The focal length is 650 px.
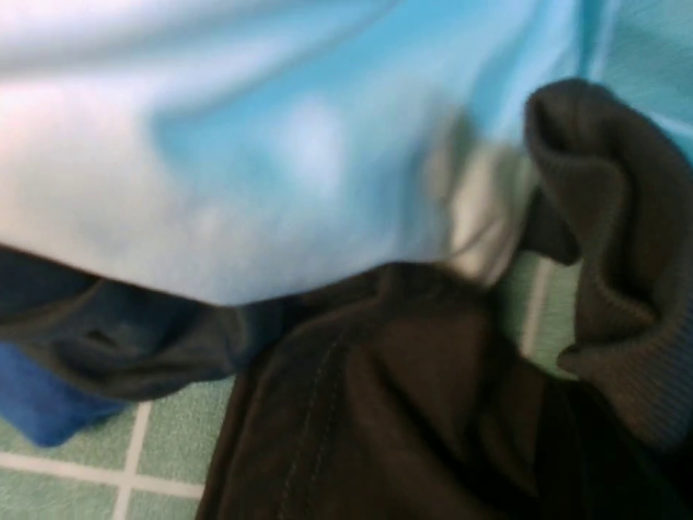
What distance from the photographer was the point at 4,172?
3.03 inches

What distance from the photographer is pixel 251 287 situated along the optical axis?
0.11m

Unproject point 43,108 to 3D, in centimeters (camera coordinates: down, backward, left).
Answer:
(-1.7, -7.3, 3.4)

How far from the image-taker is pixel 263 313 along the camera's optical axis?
13.2 centimetres

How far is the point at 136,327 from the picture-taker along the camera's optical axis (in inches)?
4.67

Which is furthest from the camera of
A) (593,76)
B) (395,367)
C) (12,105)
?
(593,76)

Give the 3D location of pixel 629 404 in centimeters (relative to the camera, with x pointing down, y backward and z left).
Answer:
(2.3, -10.2, -4.4)

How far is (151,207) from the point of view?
0.09 metres

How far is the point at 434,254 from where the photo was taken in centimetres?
12.9

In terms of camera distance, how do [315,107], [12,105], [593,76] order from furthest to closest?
[593,76], [315,107], [12,105]

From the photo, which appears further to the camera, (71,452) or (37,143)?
(71,452)

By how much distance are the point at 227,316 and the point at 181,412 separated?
0.04 meters

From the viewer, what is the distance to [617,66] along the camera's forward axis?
171mm

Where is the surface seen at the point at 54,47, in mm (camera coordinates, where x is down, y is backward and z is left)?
(-23, -71, 31)

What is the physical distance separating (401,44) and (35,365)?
9.5cm

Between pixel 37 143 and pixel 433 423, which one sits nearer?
pixel 37 143

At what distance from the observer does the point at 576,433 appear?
0.10m

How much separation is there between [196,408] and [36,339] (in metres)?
0.05

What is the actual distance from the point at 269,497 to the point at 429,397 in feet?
0.14

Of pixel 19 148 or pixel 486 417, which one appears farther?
pixel 486 417

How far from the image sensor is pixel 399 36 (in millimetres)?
106

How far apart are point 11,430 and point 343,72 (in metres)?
0.11

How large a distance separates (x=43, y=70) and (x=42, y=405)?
0.285 ft
